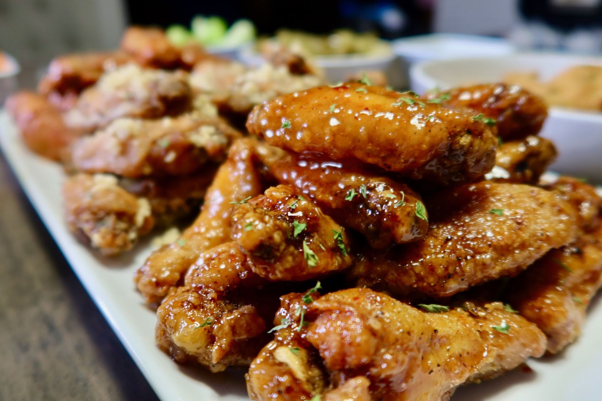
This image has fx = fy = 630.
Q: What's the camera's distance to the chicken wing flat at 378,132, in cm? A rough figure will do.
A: Roughly 23 cm
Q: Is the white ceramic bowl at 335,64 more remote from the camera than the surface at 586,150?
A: Yes
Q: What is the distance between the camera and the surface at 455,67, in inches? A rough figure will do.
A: Roughly 18 in
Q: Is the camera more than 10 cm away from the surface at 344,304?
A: Yes
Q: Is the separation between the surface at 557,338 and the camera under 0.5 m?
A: Yes
